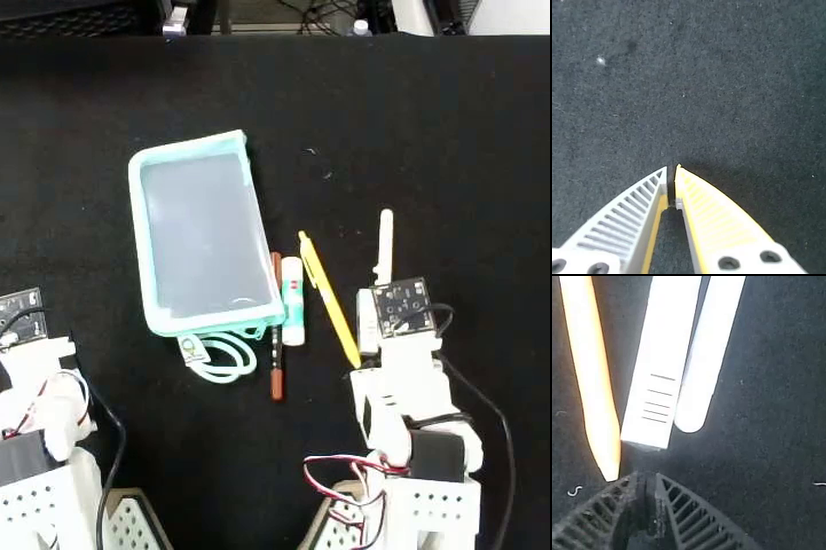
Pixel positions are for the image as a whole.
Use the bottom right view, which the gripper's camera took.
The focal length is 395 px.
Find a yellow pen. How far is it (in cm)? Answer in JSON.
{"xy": [588, 352], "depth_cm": 13.4}
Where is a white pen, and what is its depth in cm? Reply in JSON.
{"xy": [713, 326], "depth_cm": 14.0}
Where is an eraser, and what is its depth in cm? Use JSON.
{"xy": [659, 352], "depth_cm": 12.8}
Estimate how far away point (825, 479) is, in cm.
14.5
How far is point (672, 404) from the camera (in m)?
0.129
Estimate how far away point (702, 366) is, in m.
0.139
